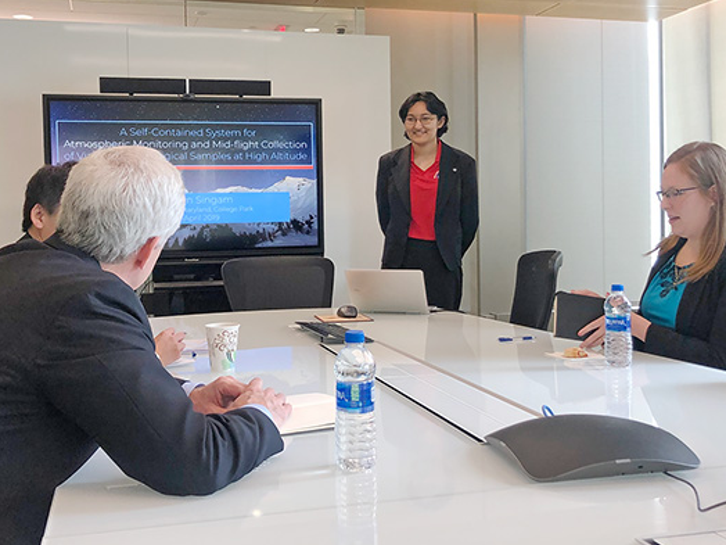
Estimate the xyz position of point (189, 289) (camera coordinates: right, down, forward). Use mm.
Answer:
(-1178, 112, 5260)

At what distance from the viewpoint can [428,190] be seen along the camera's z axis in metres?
4.42

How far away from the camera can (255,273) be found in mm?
3598

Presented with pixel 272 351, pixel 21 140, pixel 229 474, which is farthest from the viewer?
pixel 21 140

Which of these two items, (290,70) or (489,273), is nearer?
(290,70)

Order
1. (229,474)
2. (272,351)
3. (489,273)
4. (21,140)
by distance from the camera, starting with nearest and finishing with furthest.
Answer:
(229,474)
(272,351)
(21,140)
(489,273)

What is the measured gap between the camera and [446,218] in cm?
437

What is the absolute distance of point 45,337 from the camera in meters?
1.11

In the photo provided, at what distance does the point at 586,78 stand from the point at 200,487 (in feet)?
22.2

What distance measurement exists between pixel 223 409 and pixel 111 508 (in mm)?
419

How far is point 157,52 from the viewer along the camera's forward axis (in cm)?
531

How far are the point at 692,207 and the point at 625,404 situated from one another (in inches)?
39.0

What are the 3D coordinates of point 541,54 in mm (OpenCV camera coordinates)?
(1590, -1945, 6961)

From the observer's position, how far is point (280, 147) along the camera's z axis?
5468mm

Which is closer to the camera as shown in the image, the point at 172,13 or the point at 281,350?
the point at 281,350

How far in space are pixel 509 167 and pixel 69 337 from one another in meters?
6.08

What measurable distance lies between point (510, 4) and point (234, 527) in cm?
588

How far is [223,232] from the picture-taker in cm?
537

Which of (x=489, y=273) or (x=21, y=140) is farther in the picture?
(x=489, y=273)

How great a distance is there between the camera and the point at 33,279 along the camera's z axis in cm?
117

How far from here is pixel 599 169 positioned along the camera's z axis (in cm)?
713

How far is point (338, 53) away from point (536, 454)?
16.4ft

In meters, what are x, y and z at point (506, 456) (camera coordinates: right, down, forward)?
(0.22, 0.28, 1.19)
